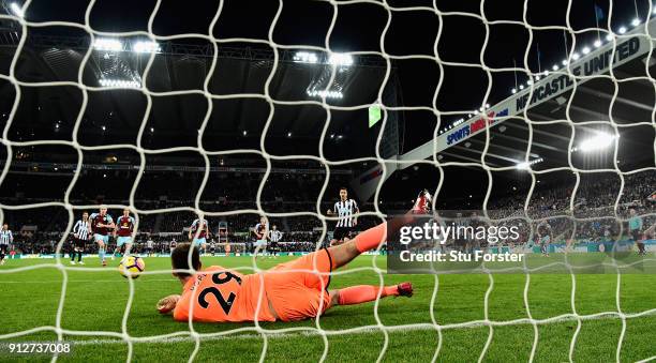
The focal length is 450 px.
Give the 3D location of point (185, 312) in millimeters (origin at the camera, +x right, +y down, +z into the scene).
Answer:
(-1099, 1012, 3494)

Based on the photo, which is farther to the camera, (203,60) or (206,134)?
(206,134)

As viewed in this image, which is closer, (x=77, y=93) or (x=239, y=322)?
(x=239, y=322)

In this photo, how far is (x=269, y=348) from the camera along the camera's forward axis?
2.74 metres

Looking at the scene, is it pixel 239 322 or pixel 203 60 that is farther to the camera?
pixel 203 60

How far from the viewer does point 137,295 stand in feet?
18.1

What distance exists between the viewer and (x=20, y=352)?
2.68 m

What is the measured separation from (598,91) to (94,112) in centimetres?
2495

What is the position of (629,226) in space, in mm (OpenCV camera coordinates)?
(8074, 1205, 12078)

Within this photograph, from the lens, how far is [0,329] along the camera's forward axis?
3504mm

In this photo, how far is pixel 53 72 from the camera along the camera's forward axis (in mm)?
19922

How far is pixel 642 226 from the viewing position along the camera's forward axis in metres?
12.6

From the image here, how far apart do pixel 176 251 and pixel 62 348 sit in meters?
0.91

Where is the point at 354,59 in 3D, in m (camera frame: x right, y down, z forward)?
(1.21, -5.61, 20.72)

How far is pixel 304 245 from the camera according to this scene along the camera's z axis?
25.5 meters

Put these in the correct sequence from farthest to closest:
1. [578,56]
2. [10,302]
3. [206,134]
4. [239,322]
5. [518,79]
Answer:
[206,134] → [518,79] → [578,56] → [10,302] → [239,322]

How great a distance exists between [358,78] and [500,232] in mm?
10754

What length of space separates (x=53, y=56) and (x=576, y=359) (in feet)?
69.5

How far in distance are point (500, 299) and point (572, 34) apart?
10.3ft

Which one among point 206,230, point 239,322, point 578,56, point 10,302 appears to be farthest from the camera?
point 206,230

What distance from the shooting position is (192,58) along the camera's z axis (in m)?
19.5

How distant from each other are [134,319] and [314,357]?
1973mm

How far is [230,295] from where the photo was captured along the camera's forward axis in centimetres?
342
